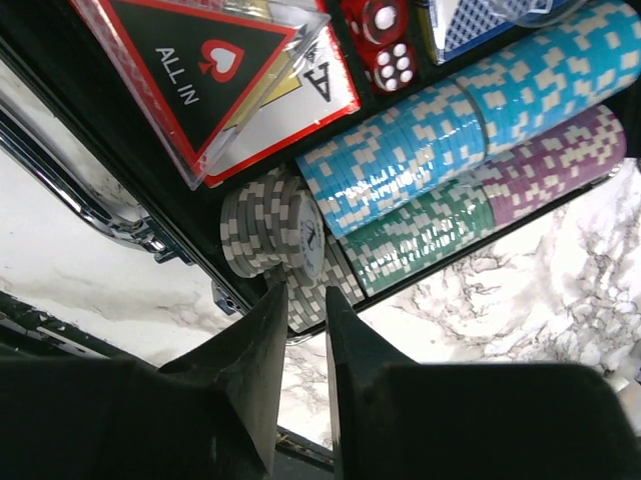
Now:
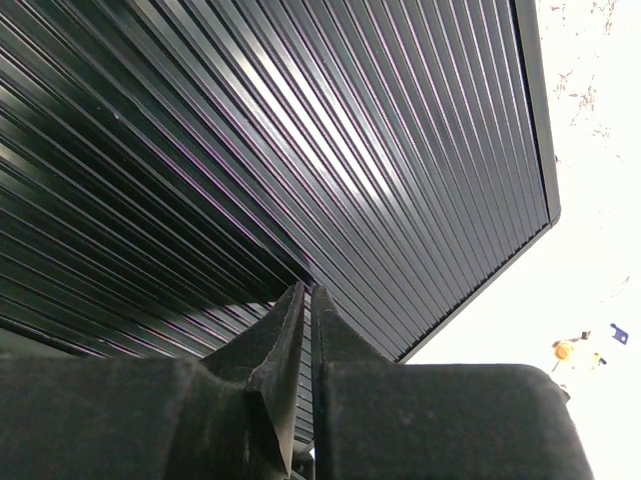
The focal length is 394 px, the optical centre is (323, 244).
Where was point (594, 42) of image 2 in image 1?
out of view
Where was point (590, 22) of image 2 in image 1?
out of view
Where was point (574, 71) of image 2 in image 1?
out of view
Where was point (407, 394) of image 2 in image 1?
on the gripper
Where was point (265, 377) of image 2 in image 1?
on the gripper
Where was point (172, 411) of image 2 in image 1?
on the gripper
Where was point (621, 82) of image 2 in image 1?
out of view
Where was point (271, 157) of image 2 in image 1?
out of view
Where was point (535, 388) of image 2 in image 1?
on the gripper
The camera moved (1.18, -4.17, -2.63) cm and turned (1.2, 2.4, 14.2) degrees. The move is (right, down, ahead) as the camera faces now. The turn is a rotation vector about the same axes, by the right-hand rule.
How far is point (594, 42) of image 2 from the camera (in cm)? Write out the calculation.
Same point in image 1: out of view, so can't triangulate
Depth ~ 25.1 cm
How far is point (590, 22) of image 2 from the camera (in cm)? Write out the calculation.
Same point in image 1: out of view, so can't triangulate
Depth ~ 24.0 cm
